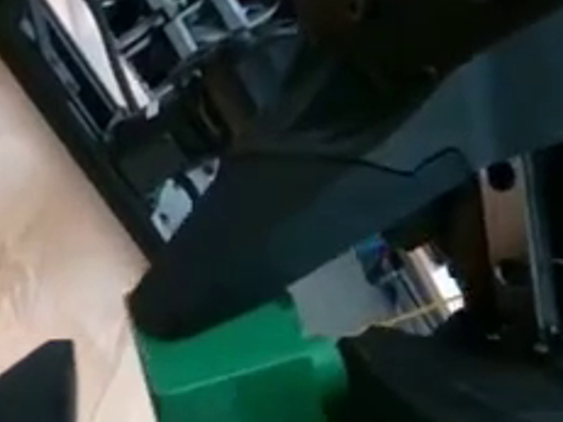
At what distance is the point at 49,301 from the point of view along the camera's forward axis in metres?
0.427

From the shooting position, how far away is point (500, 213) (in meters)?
0.158

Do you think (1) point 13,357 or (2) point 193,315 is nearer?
(2) point 193,315

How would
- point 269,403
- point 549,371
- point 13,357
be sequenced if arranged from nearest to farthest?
point 269,403 → point 549,371 → point 13,357

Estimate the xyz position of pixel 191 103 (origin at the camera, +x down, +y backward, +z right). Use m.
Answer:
(-0.071, -0.524, -0.061)

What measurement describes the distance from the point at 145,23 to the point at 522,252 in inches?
83.58

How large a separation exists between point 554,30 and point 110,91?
1.630ft

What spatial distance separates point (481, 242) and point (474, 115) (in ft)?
0.177

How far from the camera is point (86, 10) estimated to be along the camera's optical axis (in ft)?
2.112

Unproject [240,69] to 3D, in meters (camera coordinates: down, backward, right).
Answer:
(-0.088, -0.498, -0.028)

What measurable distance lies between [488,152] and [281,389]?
5.1 cm

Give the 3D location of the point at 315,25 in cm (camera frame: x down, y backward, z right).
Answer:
(-3.4, -15.2, 0.6)

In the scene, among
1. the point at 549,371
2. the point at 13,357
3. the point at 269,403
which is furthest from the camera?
the point at 13,357

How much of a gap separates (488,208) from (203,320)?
0.243 feet

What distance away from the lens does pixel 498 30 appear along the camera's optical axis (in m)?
0.127

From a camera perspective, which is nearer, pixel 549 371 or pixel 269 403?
pixel 269 403

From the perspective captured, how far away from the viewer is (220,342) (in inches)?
4.06

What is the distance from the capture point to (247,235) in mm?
111

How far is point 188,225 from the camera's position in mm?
119

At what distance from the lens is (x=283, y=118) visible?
0.135 meters

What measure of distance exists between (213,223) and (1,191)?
346 mm

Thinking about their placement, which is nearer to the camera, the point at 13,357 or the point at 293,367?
the point at 293,367

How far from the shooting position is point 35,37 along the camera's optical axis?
494 mm
